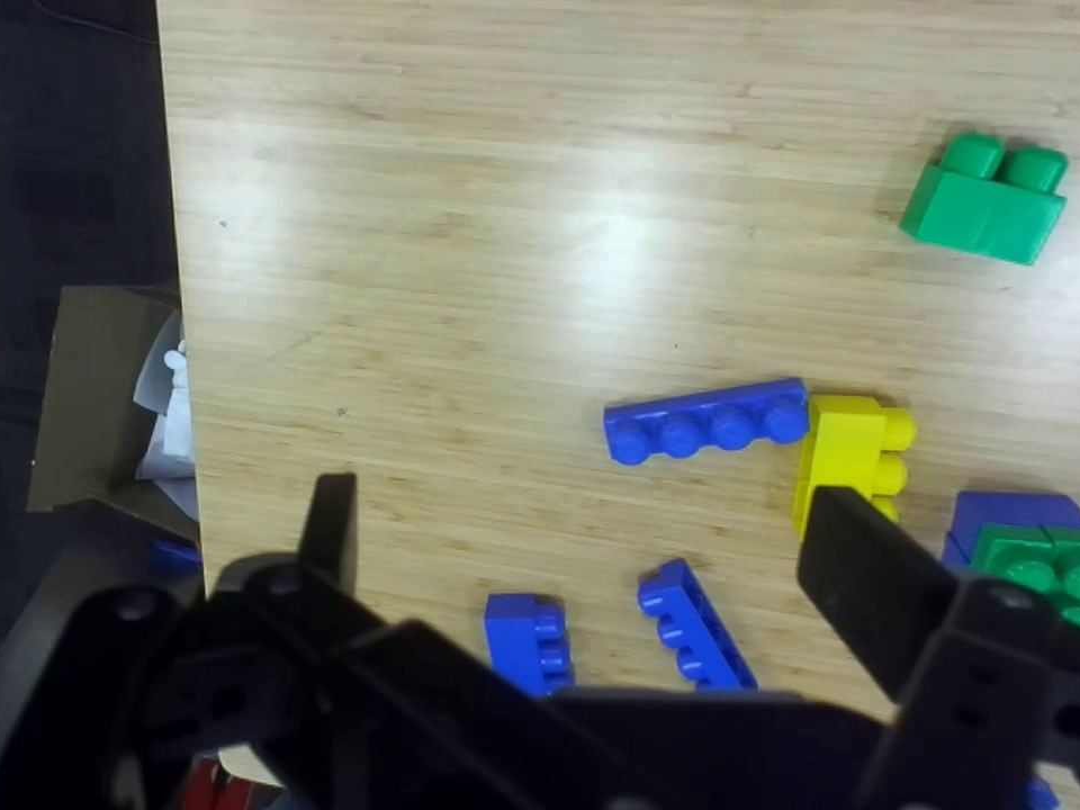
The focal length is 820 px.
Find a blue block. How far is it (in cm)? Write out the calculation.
Location: (725, 417)
Edge pixels: (606, 436), (807, 408)
Apparent span = sqrt((807 - 606)^2 + (436 - 408)^2) = 203 px
Real span: about 12.5 cm
Distance from the camera = focal length * real span / apparent span = 820 * 12.5 / 203 = 50.5 cm
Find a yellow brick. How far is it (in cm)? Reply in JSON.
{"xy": [865, 431], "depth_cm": 51.5}
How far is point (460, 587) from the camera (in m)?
0.677
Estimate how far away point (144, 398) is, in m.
1.346
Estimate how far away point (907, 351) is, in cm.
51.9
